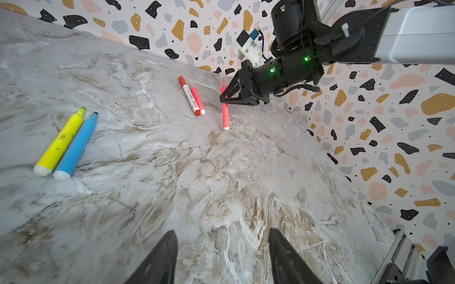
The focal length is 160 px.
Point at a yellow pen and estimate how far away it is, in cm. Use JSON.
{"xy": [46, 164], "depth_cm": 19.3}
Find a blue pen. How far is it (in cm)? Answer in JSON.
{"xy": [62, 174], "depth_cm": 19.6}
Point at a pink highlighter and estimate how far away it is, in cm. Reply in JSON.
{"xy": [193, 87], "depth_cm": 46.2}
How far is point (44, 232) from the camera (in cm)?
16.8
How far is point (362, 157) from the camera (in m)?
0.607
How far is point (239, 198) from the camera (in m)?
0.308
